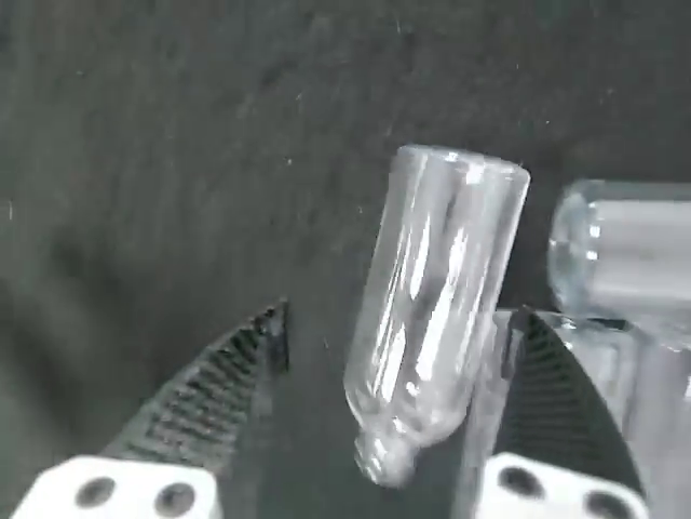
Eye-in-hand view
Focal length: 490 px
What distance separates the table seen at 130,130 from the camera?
19.3cm

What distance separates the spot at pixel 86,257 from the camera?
20.6cm

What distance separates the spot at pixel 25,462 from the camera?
22.5cm

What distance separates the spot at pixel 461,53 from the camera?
16.6cm

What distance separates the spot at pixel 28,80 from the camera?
19.9cm

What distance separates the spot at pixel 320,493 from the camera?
19.7cm

